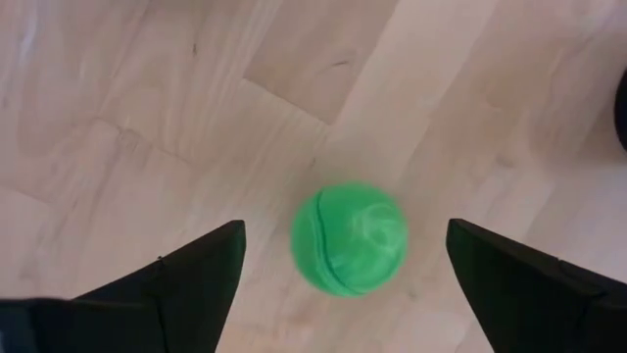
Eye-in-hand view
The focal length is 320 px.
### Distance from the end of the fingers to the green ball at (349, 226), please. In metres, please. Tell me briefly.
The green ball at (349, 226) sits 0.011 metres from the gripper's fingertips.

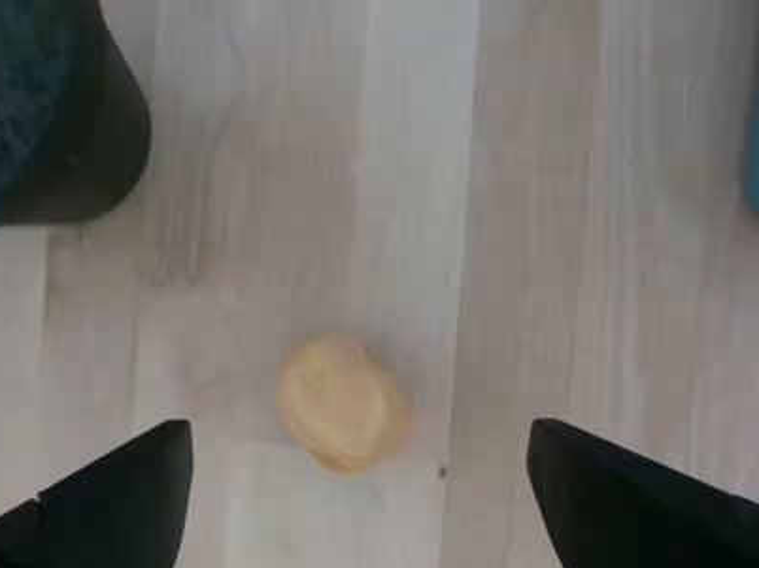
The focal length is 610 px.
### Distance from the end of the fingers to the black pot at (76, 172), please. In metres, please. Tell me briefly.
The black pot at (76, 172) sits 0.151 metres from the gripper's fingertips.

